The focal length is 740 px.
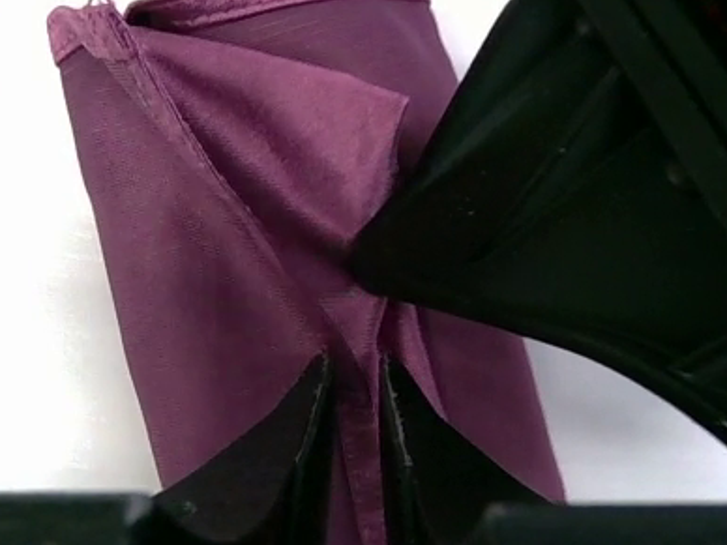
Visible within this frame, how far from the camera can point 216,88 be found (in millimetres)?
156

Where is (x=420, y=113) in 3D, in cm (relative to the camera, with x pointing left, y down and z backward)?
(-1.3, -3.6, -16.8)

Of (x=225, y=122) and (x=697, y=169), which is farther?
(x=225, y=122)

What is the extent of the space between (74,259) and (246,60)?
0.056m

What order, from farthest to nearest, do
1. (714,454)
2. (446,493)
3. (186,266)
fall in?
1. (714,454)
2. (186,266)
3. (446,493)

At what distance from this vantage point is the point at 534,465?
0.180 m

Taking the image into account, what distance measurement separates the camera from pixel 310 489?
9.5 centimetres

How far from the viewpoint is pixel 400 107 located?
0.526ft

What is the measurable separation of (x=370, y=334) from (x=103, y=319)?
0.189ft

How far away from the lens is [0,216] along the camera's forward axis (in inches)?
6.06

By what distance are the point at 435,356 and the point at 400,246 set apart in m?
0.037

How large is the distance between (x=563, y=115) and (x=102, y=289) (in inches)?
4.03

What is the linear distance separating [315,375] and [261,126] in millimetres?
56

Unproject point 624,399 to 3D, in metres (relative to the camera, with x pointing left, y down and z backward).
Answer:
(-0.073, 0.035, -0.202)

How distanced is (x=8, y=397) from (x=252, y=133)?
75mm

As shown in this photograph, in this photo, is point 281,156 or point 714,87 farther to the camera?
point 281,156

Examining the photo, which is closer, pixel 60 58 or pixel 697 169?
pixel 697 169

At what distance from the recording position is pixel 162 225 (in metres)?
0.150

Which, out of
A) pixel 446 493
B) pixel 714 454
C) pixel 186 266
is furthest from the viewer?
pixel 714 454

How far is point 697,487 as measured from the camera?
0.208 meters

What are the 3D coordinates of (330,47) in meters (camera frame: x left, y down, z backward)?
(0.007, -0.050, -0.165)

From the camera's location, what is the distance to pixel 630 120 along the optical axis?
4.35 inches

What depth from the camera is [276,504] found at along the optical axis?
0.076 meters
